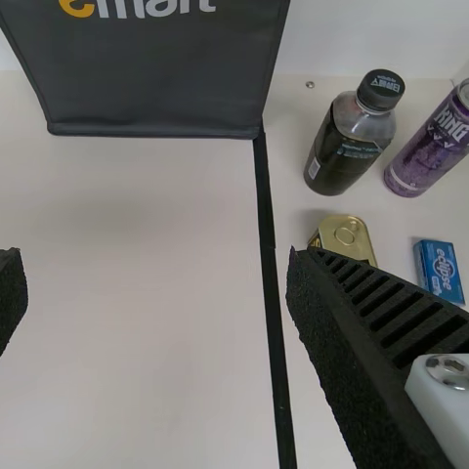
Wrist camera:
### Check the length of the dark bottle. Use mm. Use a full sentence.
The maximum extent of the dark bottle is roughly 162 mm.

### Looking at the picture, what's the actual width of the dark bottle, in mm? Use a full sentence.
The real width of the dark bottle is roughly 71 mm.

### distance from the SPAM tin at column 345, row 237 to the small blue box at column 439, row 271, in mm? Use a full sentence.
Taking depth into account, the SPAM tin and the small blue box are 123 mm apart.

